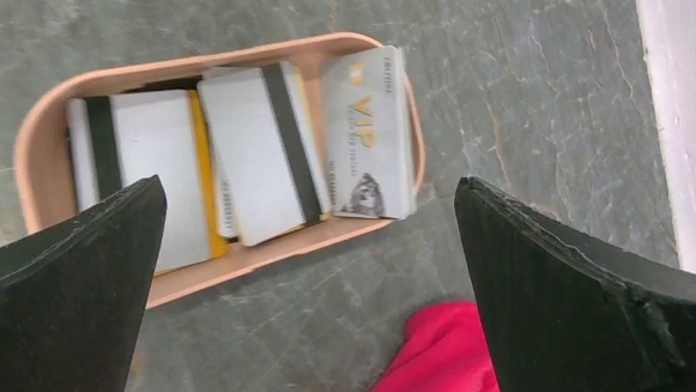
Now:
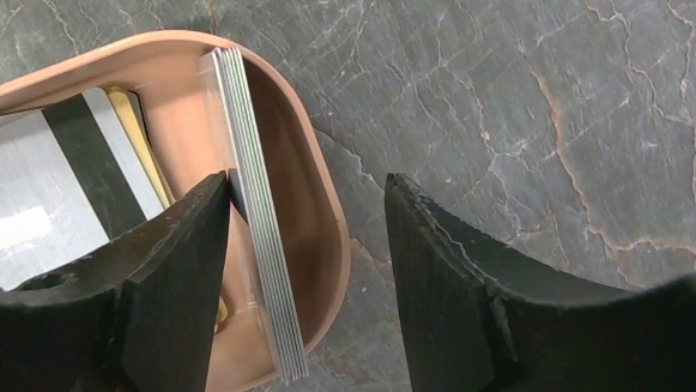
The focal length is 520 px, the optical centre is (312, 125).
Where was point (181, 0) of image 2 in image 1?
[320, 25]
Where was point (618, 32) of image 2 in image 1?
[524, 88]
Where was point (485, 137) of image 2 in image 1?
[461, 132]
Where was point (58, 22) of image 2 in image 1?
[254, 22]
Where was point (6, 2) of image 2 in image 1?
[228, 5]
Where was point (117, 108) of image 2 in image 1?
[295, 75]
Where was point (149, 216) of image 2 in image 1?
[303, 139]
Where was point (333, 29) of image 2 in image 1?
hidden
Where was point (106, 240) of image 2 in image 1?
[281, 148]
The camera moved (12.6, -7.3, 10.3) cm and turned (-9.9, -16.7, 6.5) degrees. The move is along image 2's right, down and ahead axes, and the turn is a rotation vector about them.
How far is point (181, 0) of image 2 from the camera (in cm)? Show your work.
Match in image 1: (320, 25)
Lens distortion: small
With the camera's turn undone = (320, 25) rotated by (9.9, 16.7, -6.5) degrees = (463, -89)
Parallax in x = 463 - 181 = 282 px
Pixels from centre = 463 - 312 = 151 px
Depth = (focal length × move right - pixels from centre × move ahead) / parallax = (520 × 12.6 - 151 × 10.3) / 282 = (6552 - 1555.3) / 282 = 4996.7 / 282 = 17.7 cm
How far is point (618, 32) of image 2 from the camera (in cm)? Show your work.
Match in image 1: (524, 88)
Lens distortion: small
With the camera's turn undone = (524, 88) rotated by (9.9, 16.7, -6.5) degrees = (731, -61)
Parallax in x = 731 - 618 = 113 px
Pixels from centre = 731 - 312 = 419 px
Depth = (focal length × move right - pixels from centre × move ahead) / parallax = (520 × 12.6 - 419 × 10.3) / 113 = (6552 - 4315.7) / 113 = 2236.3 / 113 = 19.8 cm
